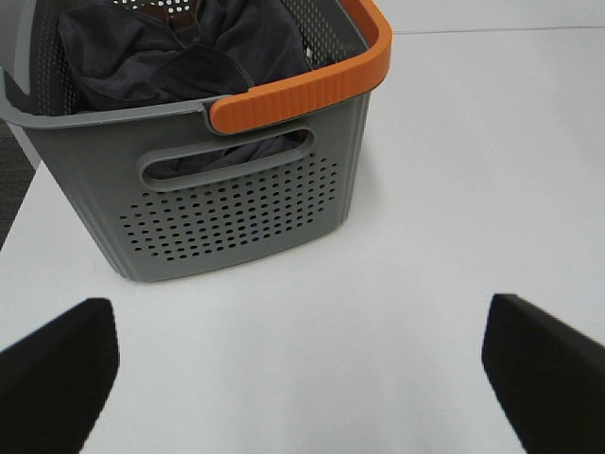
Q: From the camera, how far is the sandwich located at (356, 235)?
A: not in the image
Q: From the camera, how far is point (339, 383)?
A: 35.7 cm
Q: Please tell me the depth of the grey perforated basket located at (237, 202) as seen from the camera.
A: 35.7 cm
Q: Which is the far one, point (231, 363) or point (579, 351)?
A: point (231, 363)
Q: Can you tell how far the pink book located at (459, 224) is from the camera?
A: not visible
